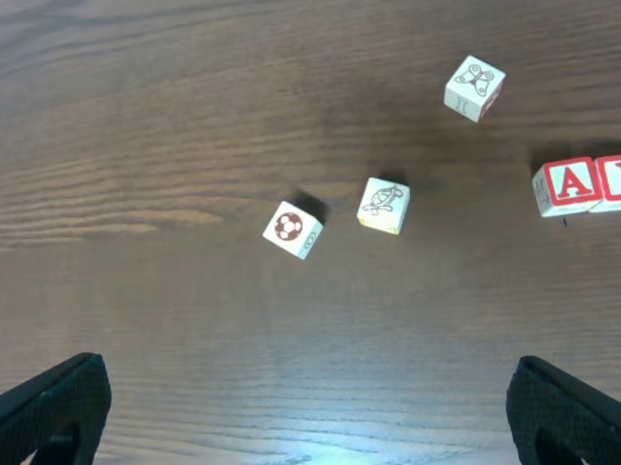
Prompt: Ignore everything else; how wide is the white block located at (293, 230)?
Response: Approximately 36 millimetres.

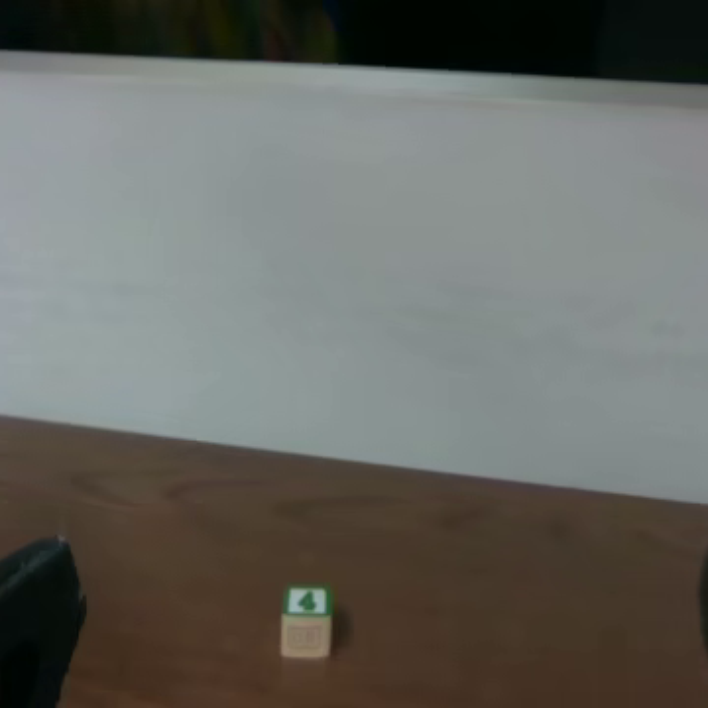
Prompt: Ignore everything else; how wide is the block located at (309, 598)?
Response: Approximately 29 millimetres.

